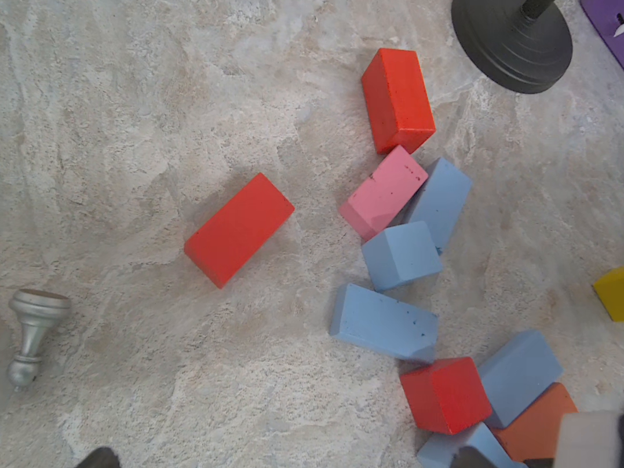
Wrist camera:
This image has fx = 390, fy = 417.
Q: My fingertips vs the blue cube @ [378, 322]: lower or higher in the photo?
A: lower
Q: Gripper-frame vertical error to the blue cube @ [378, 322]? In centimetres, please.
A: down 4.8 centimetres
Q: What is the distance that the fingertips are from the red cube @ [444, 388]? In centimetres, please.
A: 13.2 centimetres
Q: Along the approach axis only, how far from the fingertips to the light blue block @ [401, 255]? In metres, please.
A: 0.125 metres
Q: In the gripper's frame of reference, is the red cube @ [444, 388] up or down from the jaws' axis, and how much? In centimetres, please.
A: down 6.5 centimetres
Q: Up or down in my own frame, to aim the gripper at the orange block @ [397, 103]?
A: up
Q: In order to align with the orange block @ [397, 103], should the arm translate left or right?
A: right
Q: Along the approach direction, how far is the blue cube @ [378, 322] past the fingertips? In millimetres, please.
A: 110 millimetres
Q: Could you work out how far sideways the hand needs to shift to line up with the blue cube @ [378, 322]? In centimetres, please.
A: right 5.0 centimetres
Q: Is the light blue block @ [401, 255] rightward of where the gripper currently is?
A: yes
